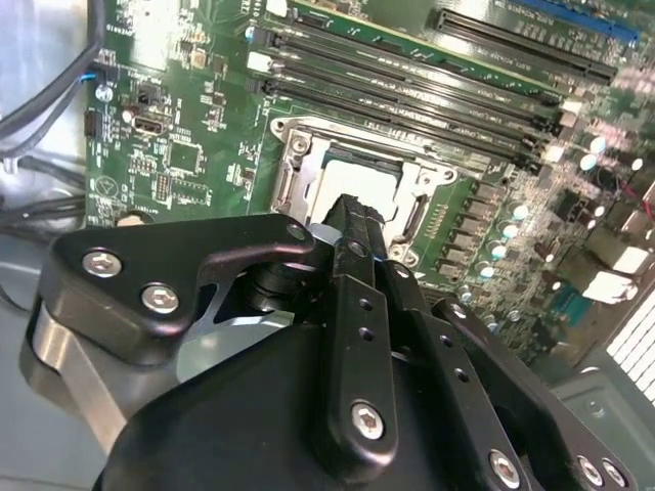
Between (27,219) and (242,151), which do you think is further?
(27,219)

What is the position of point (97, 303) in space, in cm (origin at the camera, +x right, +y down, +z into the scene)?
(-3.6, 0.9, 6.3)

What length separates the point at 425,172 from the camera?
21.5 cm

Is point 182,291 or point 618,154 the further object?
point 618,154

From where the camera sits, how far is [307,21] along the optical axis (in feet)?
0.578

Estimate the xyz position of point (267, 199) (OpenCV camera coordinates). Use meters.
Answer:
(-0.032, -0.024, 0.227)

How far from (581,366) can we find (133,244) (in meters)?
0.266

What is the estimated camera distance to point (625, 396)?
0.701 feet

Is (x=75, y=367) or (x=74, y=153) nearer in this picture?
(x=75, y=367)

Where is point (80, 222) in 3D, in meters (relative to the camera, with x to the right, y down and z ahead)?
(-0.153, -0.013, 0.251)

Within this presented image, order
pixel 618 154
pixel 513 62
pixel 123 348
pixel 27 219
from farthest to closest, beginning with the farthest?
1. pixel 27 219
2. pixel 618 154
3. pixel 513 62
4. pixel 123 348

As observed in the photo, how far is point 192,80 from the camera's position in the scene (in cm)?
19.7

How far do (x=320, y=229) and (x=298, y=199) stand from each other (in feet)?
0.297

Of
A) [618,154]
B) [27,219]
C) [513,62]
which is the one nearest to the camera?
[513,62]

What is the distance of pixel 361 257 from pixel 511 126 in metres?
0.137

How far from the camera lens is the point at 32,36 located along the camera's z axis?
199mm

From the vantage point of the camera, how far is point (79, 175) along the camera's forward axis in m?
0.235

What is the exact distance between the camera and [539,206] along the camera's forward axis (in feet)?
0.753

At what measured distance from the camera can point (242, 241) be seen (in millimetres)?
95

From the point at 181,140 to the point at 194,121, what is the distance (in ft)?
0.043

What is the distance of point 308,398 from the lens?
7.0 centimetres

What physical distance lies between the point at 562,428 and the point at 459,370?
0.026 meters

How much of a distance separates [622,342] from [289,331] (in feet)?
0.736
